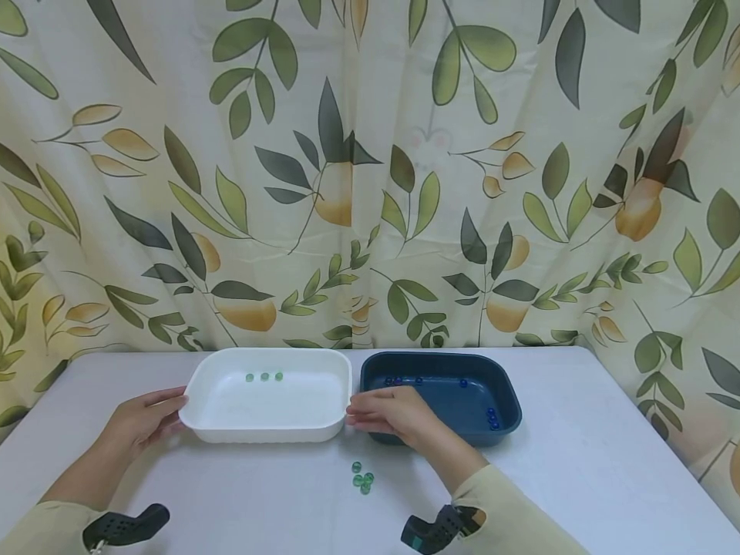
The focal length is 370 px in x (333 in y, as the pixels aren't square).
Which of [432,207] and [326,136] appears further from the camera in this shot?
[432,207]

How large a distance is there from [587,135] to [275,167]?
0.44m

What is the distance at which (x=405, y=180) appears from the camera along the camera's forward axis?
539 mm

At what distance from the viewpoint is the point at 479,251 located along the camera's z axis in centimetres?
58.6

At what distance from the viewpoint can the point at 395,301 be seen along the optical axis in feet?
2.21

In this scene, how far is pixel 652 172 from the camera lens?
0.57 metres

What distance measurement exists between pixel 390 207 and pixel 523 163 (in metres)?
0.21

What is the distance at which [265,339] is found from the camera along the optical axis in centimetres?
70.1

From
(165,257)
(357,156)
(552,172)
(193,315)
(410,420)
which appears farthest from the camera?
(193,315)

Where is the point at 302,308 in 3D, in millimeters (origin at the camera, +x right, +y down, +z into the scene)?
(-118, 60, 650)

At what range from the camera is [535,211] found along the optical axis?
578 millimetres

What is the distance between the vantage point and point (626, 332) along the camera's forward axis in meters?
0.65

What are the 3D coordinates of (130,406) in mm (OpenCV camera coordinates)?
(-311, 185, 492)

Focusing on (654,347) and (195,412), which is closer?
(195,412)

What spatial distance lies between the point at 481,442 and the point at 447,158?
1.559 ft

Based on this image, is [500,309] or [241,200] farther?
[500,309]

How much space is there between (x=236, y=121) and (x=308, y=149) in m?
0.09

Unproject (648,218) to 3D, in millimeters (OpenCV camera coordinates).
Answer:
(459, -108, 591)

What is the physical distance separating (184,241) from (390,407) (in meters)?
0.41

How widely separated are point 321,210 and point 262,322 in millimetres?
256

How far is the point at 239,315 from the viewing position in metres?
0.66

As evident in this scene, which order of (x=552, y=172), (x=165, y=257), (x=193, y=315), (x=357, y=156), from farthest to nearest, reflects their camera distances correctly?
1. (x=193, y=315)
2. (x=165, y=257)
3. (x=552, y=172)
4. (x=357, y=156)

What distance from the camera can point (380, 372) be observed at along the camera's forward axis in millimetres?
657
